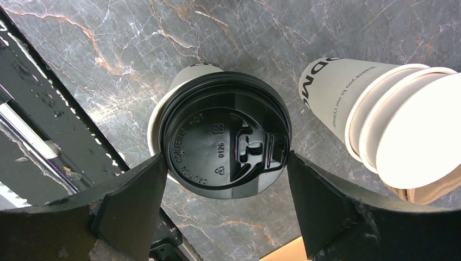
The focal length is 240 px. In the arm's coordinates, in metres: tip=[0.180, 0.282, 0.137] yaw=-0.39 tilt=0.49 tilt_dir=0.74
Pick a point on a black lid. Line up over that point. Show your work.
Black lid: at (224, 140)
Going straight down, the gripper lands at: (226, 156)
Error right in the picture ~ -0.001 m
Error up in the picture ~ 0.011 m
Picture right, in the arm's axes = (cos(yaw), sin(yaw)) = (cos(-0.39), sin(-0.39)) = (0.925, -0.380)
Picture up, in the arm's axes = (-sin(yaw), cos(yaw)) = (0.380, 0.925)
Move = error right * picture right + error up * picture up = -0.001 * (0.925, -0.380) + 0.011 * (0.380, 0.925) = (0.003, 0.011) m
Target = tip + move = (0.180, 0.282) + (0.003, 0.011) = (0.183, 0.293) m
Length of the move = sqrt(0.003**2 + 0.011**2) = 0.011 m
Lined up before the move (within 0.02 m)? 0.011 < 0.02, so yes
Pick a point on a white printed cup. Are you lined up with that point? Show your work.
White printed cup: at (199, 69)
Going straight down, the gripper lands at: (226, 156)
Error right in the picture ~ -0.006 m
Error up in the picture ~ 0.038 m
Picture right, in the arm's axes = (cos(yaw), sin(yaw)) = (cos(-0.39), sin(-0.39)) = (0.925, -0.380)
Picture up, in the arm's axes = (-sin(yaw), cos(yaw)) = (0.380, 0.925)
Move = error right * picture right + error up * picture up = -0.006 * (0.925, -0.380) + 0.038 * (0.380, 0.925) = (0.009, 0.037) m
Target = tip + move = (0.180, 0.282) + (0.009, 0.037) = (0.189, 0.319) m
Length of the move = sqrt(0.009**2 + 0.037**2) = 0.038 m
Lined up (within 0.02 m)? 0.038 >= 0.02, so no
